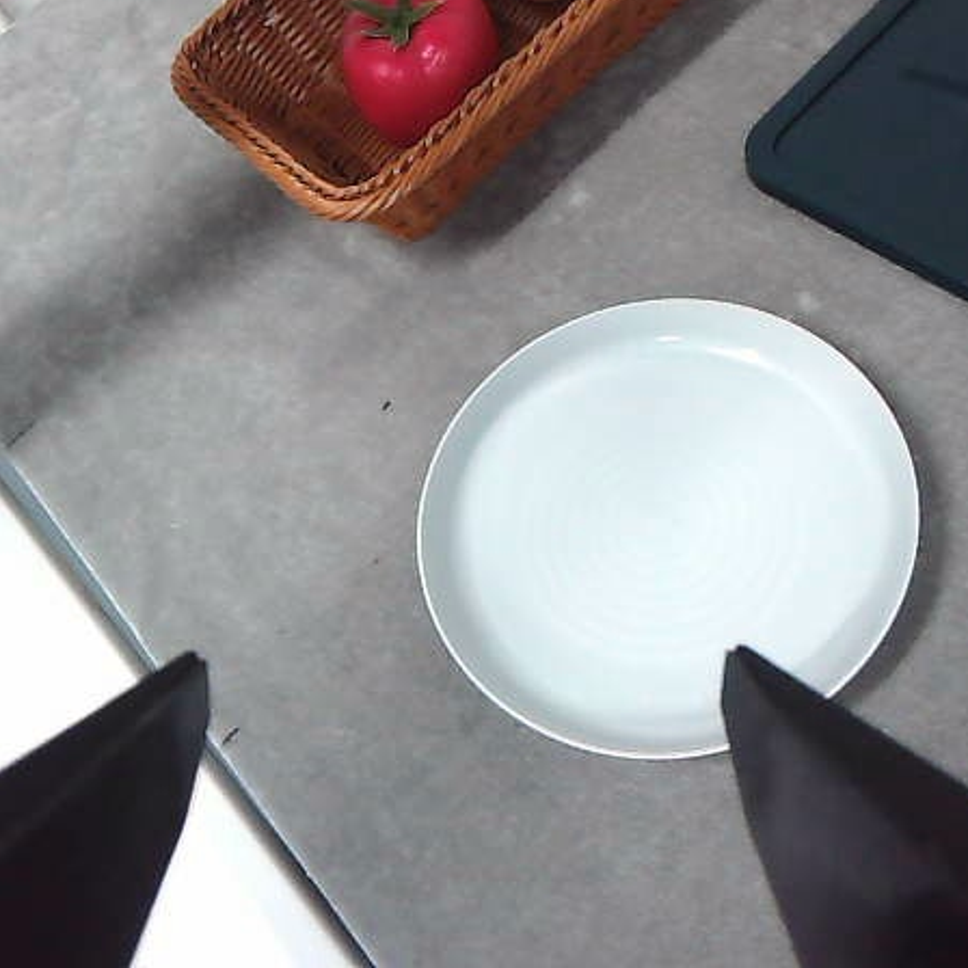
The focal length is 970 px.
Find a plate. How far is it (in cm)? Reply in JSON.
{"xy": [668, 526], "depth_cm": 37.8}
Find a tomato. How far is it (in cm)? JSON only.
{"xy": [415, 44], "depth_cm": 46.7}
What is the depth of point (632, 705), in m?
0.351
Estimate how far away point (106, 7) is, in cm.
69.4
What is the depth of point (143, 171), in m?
0.594
